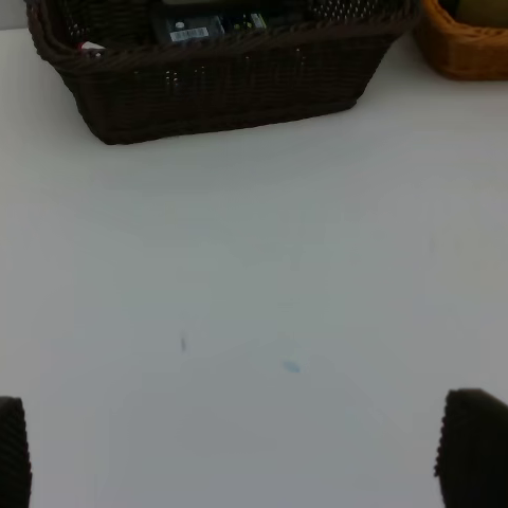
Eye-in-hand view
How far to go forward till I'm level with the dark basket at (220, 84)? Counting only the direction the gripper points, the dark basket at (220, 84) is ahead of the jaw tips by 41.5cm.
